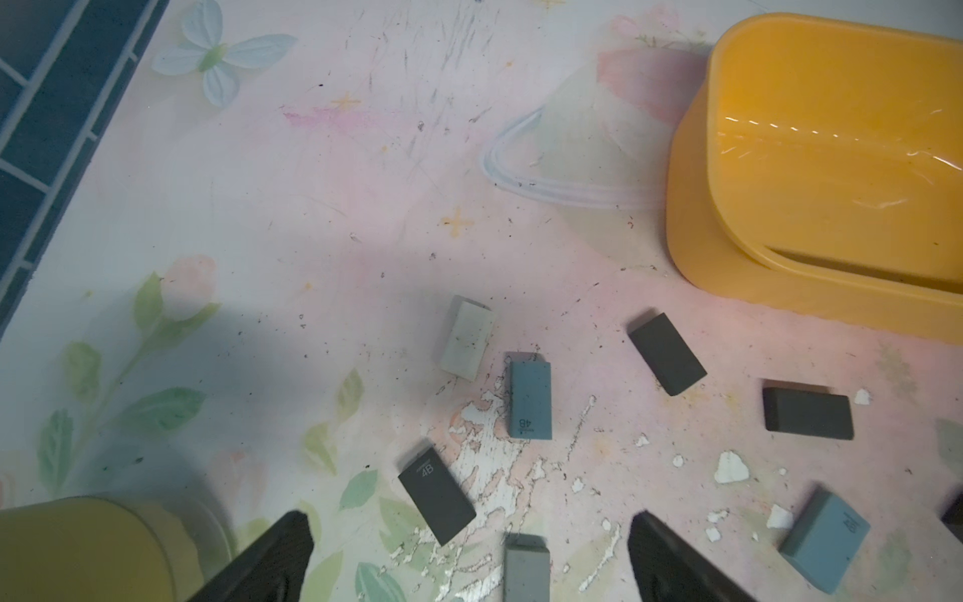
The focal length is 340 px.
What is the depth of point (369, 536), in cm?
19.7
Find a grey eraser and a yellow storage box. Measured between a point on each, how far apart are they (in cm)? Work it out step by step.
Grey eraser: at (526, 566), depth ≈ 18.5 cm
Yellow storage box: at (834, 156), depth ≈ 25.2 cm
Difference across the image ≈ 34.0 cm
Depth difference = 25.2 - 18.5 = 6.7 cm
Total distance = √(difference across the image² + depth difference²) = √(34.0² + 6.7²) = 34.7 cm
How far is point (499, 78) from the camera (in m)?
0.277
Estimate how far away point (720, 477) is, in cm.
20.3
